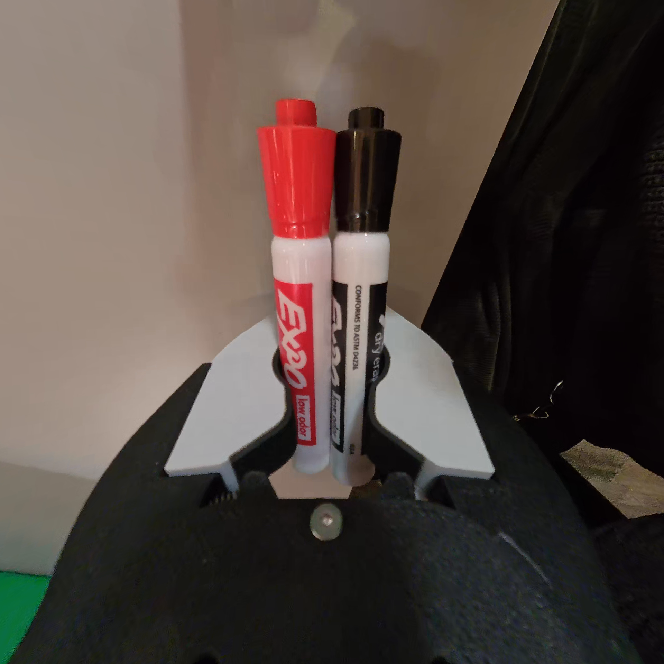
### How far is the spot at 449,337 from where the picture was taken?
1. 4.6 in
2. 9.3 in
2

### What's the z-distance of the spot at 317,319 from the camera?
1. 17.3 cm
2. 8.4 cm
2

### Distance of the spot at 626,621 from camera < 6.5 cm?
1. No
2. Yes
1

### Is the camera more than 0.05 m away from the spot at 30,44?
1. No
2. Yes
2

